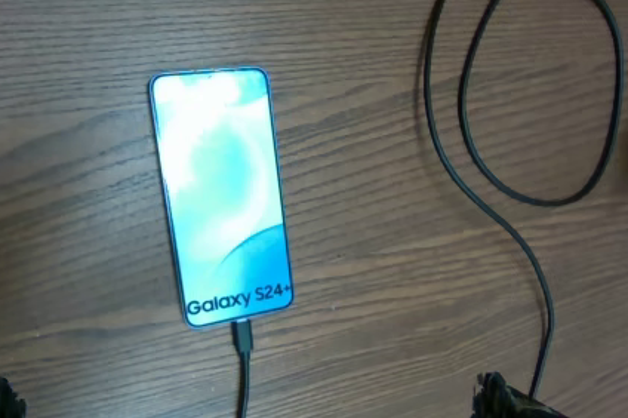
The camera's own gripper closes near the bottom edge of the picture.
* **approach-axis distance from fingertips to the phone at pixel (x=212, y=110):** 23.0cm
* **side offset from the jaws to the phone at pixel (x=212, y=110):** Left 2.4cm
